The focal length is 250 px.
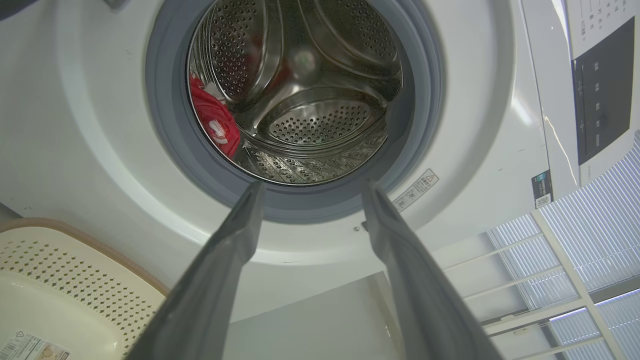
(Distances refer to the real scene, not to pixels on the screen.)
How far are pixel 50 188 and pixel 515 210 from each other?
2.205 feet

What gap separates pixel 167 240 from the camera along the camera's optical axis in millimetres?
385

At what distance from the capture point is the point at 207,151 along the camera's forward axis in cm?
38.0

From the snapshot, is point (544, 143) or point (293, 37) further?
point (293, 37)

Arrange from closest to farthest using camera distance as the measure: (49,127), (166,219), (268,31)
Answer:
1. (49,127)
2. (166,219)
3. (268,31)

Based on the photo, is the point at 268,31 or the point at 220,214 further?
the point at 268,31

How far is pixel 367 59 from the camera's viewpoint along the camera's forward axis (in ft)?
2.007

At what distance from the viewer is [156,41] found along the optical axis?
251mm

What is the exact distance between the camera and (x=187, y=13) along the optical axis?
23.8 cm

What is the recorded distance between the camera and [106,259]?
1.172 ft

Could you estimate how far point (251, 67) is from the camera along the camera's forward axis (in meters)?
0.633

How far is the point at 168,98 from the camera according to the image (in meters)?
0.287

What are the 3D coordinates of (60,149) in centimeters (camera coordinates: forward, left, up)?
(29.8, 32.6, 3.1)

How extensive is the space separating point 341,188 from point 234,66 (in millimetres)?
461

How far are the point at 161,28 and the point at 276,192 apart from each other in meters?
0.262

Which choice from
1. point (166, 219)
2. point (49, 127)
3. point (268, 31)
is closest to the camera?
point (49, 127)

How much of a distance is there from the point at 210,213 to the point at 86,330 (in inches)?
11.86

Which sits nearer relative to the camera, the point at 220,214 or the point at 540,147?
the point at 540,147

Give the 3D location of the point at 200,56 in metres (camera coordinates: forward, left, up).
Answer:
(0.594, 0.287, 0.287)

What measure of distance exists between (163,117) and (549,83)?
0.447 metres

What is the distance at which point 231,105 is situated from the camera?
68.1 cm

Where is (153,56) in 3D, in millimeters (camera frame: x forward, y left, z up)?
(259, 177, 127)

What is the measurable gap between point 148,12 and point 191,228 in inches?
11.49
